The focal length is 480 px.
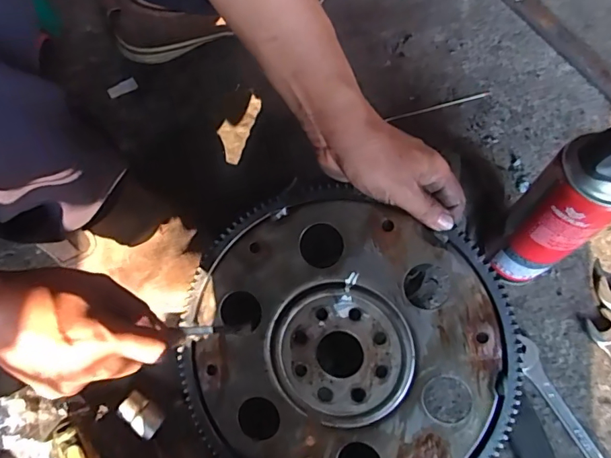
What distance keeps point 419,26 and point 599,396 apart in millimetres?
501

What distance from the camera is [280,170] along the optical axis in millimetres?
592

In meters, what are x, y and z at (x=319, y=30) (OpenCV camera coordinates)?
(0.010, -0.144, 0.338)

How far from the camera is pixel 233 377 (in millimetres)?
449

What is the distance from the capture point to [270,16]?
1.089 ft

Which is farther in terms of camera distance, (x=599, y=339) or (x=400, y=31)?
(x=400, y=31)

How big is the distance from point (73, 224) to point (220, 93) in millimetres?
323

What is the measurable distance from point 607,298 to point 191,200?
1.523ft

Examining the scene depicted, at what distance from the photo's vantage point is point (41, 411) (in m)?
0.45

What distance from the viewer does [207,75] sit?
2.045 ft

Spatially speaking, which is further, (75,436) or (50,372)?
(75,436)

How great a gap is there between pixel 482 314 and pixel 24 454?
1.365ft

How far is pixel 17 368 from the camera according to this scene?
0.34 meters

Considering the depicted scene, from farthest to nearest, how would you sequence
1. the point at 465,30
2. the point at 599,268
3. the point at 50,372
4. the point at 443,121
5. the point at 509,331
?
1. the point at 465,30
2. the point at 443,121
3. the point at 599,268
4. the point at 509,331
5. the point at 50,372

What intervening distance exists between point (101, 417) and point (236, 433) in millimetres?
134

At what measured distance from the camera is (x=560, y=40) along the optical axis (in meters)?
0.63

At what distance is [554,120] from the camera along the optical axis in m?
0.59

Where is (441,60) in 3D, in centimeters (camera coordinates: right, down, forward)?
(18.5, -22.9, 63.6)

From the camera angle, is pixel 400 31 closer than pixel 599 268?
No

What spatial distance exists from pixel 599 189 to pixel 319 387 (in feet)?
0.91

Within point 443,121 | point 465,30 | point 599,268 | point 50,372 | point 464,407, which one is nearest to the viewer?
point 50,372

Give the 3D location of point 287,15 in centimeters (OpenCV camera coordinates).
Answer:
(-1.3, -15.1, 33.0)

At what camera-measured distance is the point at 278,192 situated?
1.870 feet
